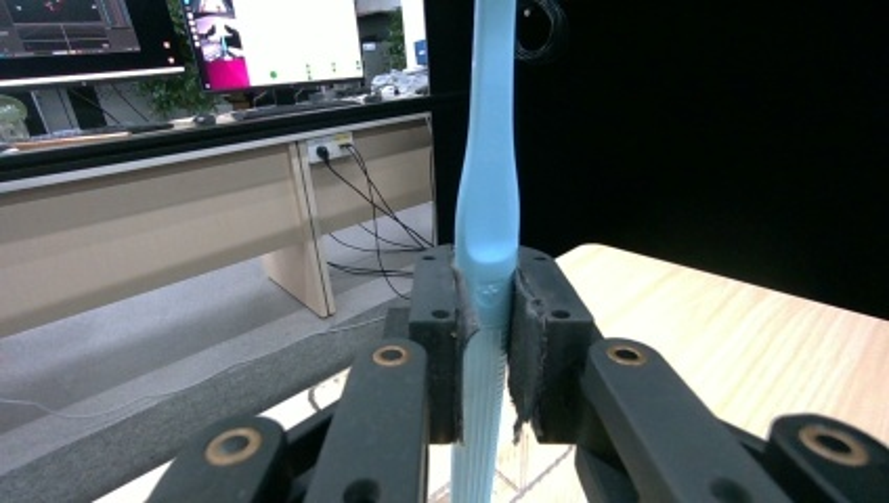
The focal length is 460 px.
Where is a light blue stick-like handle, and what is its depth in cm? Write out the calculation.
Position in the image: (485, 235)
Endpoints: (455, 251), (516, 252)
Apparent size = √((516 - 455)² + (252 - 251)²) = 61 px
True size ≈ 1.2 cm
Distance from the camera = focal length · true size / apparent size = 460 · 1.2 / 61 = 9.0 cm
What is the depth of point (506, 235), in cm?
8.8
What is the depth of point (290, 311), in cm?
185.4
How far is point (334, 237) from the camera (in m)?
2.131
